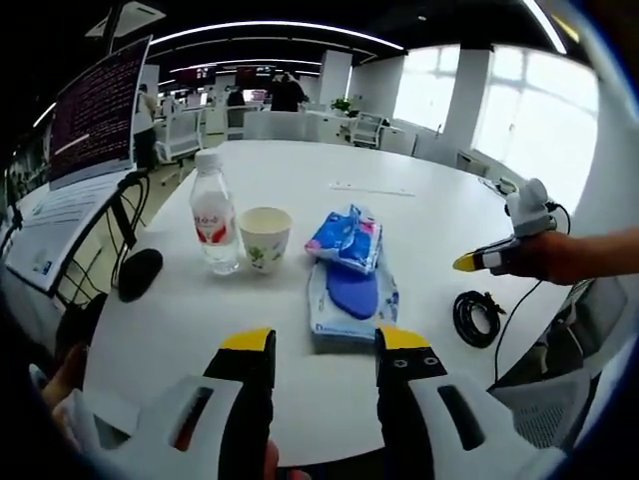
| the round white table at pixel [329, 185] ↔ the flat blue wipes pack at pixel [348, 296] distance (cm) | 39.8 |
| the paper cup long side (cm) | 9.2 |
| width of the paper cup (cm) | 5.9 |
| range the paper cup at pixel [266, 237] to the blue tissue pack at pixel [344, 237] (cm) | 13.6 |
